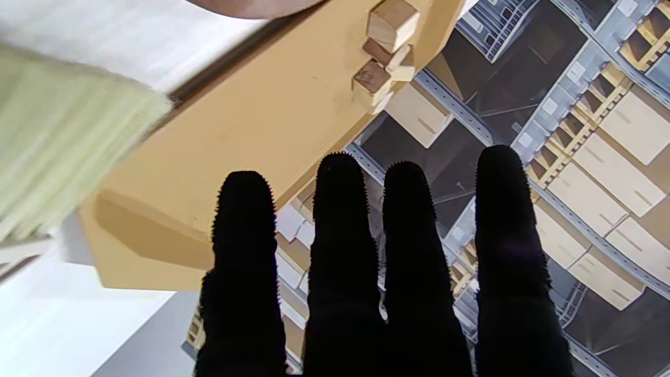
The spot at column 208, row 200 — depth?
29.7 cm
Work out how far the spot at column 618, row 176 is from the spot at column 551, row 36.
28.1 cm
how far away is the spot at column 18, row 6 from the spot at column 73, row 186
7.8 cm
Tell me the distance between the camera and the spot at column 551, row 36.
63.8 cm
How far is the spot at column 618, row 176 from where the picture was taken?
61.4 cm
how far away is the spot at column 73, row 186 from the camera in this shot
16.5 cm
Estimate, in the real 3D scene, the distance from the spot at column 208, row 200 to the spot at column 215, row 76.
12.2 cm
